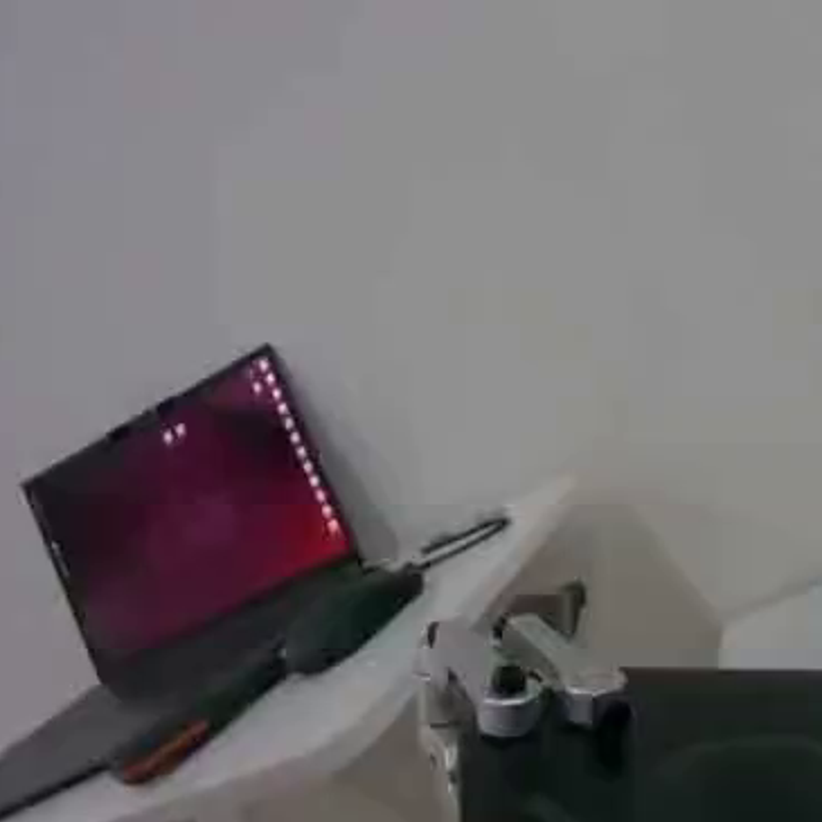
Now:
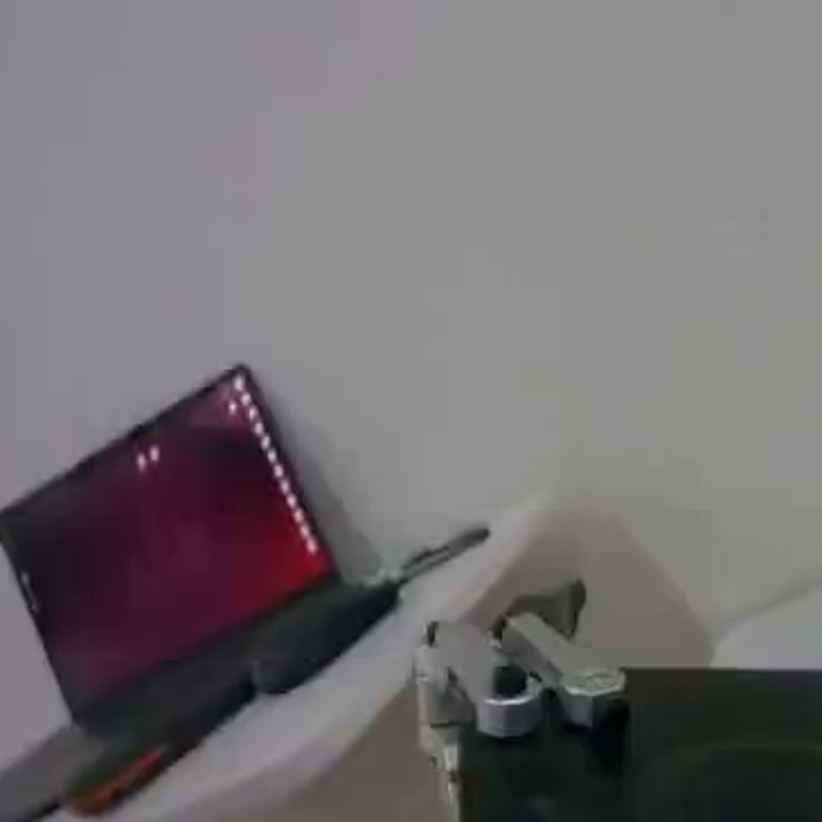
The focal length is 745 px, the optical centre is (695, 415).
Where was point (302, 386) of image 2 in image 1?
[326, 369]
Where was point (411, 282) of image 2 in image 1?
[435, 272]
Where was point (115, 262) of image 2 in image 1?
[145, 241]
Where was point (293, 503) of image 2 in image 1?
[316, 483]
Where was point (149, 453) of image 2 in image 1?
[175, 429]
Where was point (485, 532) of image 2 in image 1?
[503, 522]
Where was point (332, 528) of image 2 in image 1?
[354, 508]
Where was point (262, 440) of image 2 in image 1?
[285, 420]
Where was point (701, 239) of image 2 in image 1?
[723, 241]
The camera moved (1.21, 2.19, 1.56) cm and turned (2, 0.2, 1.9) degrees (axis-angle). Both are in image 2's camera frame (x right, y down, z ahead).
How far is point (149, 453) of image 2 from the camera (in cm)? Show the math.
Same point in image 1: (175, 429)
Lens distortion: small
Corrected for the turn = (175, 429) rotated by (-2, -0.2, -1.9) degrees = (171, 472)
Disparity in x = 171 - 149 = 22 px
Pixels from centre = 171 - 695 = -524 px
Depth = (focal length × move right - pixels from centre × move ahead) / disparity = (745 × 1.21 - (-524) × 1.56) / 22 = (901.45 - (-817.44)) / 22 = 1718.89 / 22 = 78.1 cm
